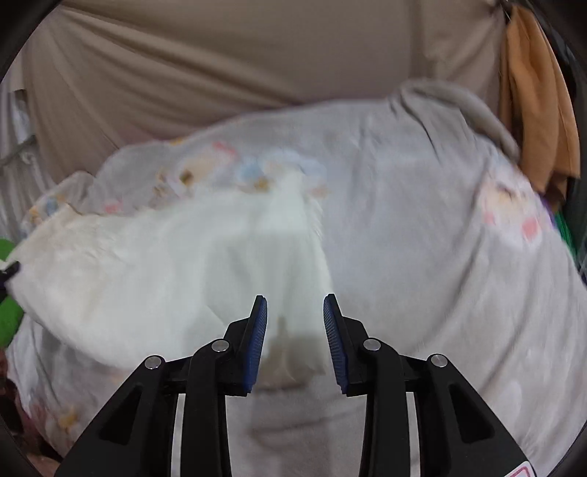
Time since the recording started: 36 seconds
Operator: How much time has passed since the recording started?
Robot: 36 seconds have passed since the recording started.
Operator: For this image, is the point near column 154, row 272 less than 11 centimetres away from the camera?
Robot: no
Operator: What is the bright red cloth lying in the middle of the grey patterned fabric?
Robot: The cloth in the middle is white, not red, and it looks like a loosely spread piece of fabric.
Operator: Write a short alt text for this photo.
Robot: A black gripper reaches over a white cloth spread on grey patterned fabric, with beige material draped behind.
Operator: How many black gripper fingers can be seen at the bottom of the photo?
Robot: Two
